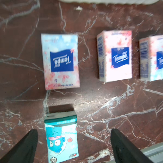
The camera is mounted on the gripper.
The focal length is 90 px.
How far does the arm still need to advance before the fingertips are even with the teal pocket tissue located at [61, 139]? 29 mm.
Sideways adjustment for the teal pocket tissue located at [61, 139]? Left 20 mm.
